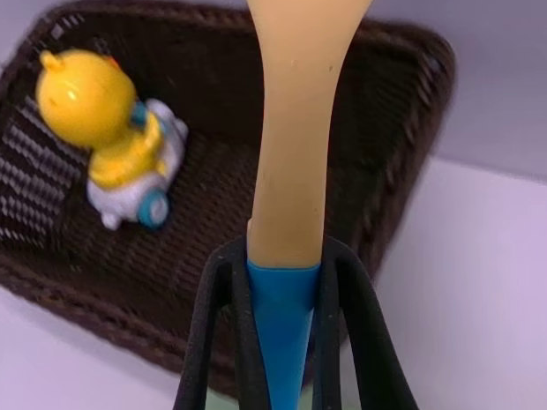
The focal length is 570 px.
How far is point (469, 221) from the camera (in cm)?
33.9
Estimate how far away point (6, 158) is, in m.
0.402
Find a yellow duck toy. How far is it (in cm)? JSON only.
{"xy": [132, 131], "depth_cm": 37.1}
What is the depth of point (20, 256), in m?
0.374
